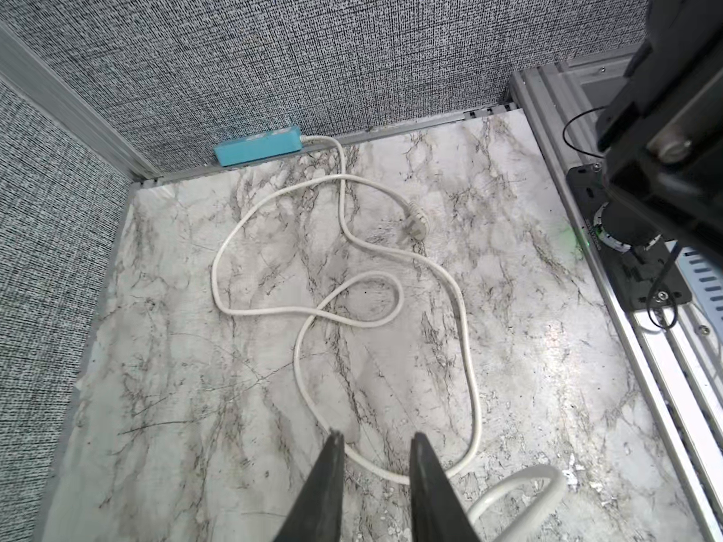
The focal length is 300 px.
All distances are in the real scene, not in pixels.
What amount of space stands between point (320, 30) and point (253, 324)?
405 millimetres

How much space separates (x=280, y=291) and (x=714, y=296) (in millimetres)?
526

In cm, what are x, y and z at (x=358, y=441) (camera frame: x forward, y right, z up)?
(33.9, -0.3, -18.1)

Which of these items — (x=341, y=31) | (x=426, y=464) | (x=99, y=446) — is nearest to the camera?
(x=426, y=464)

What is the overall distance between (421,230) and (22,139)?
571 millimetres

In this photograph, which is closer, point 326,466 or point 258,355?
point 326,466

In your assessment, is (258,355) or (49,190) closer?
(258,355)

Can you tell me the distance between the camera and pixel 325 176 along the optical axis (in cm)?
47.1

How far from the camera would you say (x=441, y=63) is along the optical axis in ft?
1.638

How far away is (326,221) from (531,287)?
295mm

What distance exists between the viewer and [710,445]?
28.4 centimetres

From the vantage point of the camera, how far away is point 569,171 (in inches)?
16.52

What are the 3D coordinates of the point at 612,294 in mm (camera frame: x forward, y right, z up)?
(355, 301, -26)

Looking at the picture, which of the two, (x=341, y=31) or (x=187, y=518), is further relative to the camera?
(x=341, y=31)

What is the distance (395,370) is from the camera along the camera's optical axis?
0.363 metres

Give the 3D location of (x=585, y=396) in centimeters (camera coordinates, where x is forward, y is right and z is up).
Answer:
(31.9, 24.2, -12.8)

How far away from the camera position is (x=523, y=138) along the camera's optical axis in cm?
46.6

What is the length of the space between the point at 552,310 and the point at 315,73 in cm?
47.8

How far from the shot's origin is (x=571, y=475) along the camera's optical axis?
29.4cm

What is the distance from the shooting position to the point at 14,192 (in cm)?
42.4

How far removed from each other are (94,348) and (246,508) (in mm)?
314

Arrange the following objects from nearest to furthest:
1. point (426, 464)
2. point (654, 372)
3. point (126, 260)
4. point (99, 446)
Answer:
1. point (426, 464)
2. point (654, 372)
3. point (99, 446)
4. point (126, 260)

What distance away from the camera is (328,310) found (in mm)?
407
